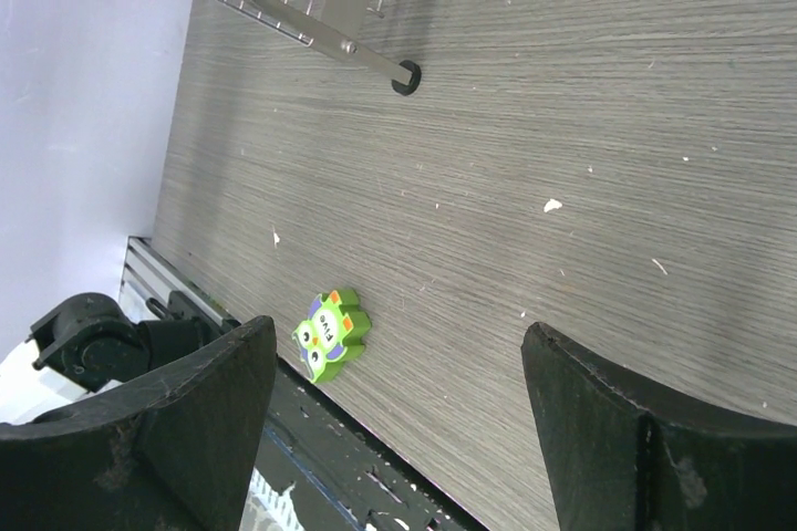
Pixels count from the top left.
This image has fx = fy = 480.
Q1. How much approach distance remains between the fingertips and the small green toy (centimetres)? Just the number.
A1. 11.5

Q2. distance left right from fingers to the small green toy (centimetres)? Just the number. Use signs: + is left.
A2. 5.8

